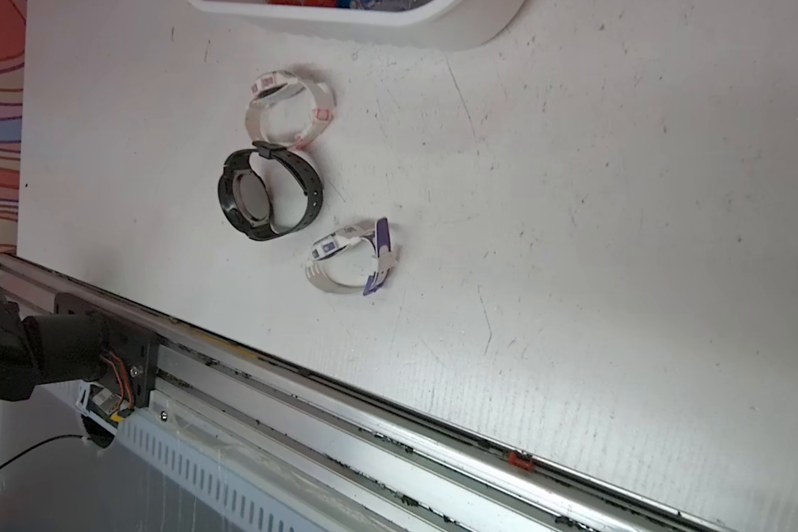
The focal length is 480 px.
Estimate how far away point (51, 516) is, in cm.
57.6
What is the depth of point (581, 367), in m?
0.248
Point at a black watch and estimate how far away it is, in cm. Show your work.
Pixel: (245, 201)
Endpoints: (223, 213), (312, 168)
Size in the image = sqrt((312 - 223)**2 + (213 - 168)**2) = 100 px
Real size ~ 6.9 cm
Distance from the camera = focal length * real size / size in the image = 480 * 6.9 / 100 = 33.1 cm
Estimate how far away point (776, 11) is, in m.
0.202
